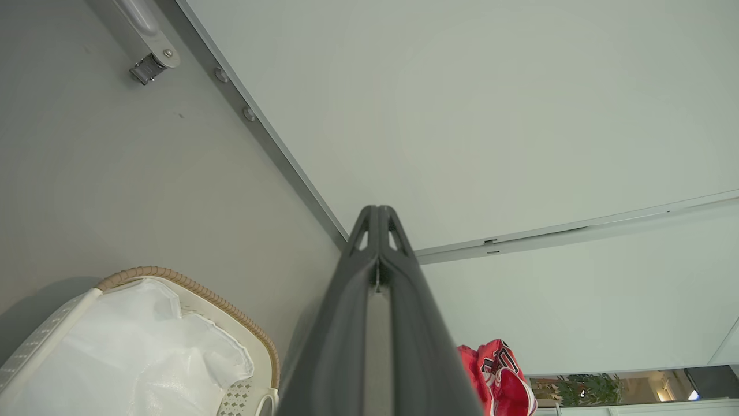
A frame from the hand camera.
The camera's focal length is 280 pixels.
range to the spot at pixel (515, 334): 40 in
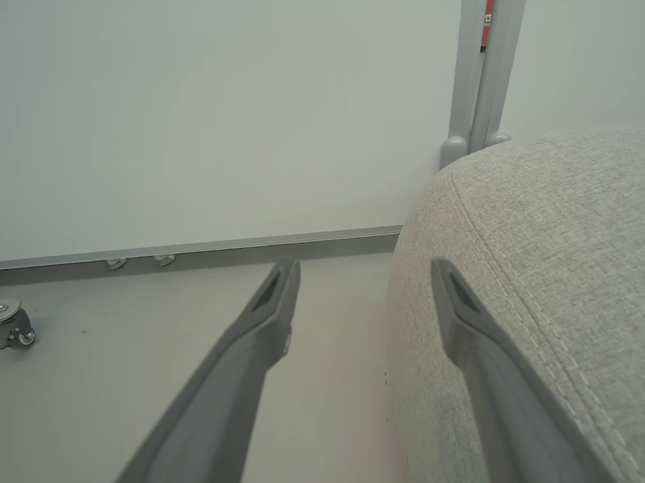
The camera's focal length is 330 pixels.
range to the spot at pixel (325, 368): 19 in
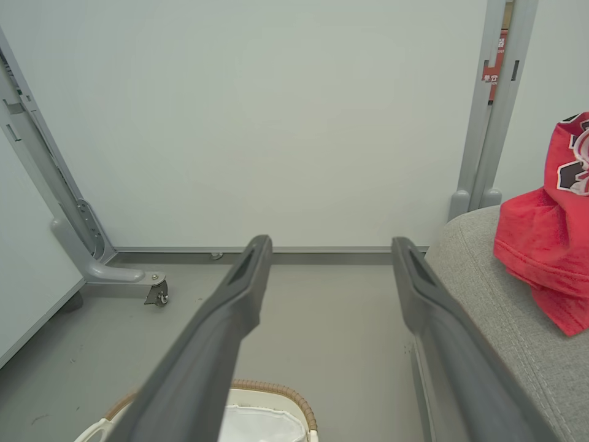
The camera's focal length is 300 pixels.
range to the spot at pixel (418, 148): 25 in
